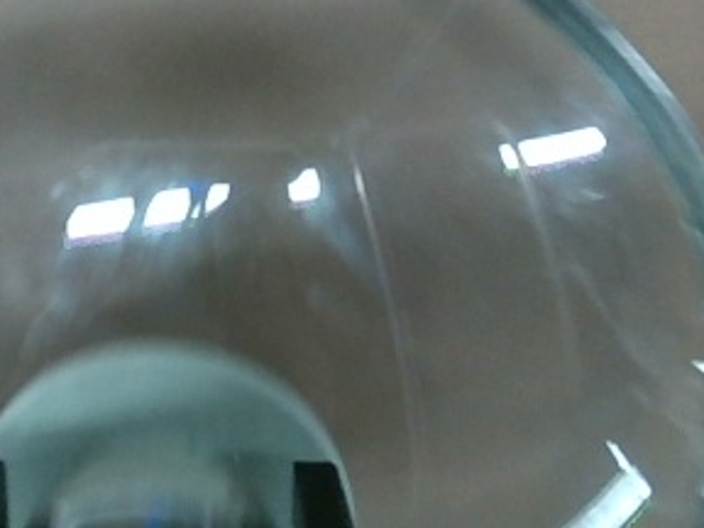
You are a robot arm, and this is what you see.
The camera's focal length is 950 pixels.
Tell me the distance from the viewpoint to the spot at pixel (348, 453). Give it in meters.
0.241
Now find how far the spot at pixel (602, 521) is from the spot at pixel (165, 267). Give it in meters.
0.129
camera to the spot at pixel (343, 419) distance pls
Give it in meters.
0.238
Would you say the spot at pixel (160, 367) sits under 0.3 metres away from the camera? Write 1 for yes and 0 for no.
1
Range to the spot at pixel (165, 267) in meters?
0.218
